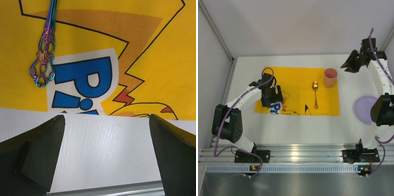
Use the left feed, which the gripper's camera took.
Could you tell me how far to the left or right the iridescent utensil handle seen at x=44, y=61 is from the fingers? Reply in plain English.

For the iridescent utensil handle seen at x=44, y=61: 6.4 cm to the left.

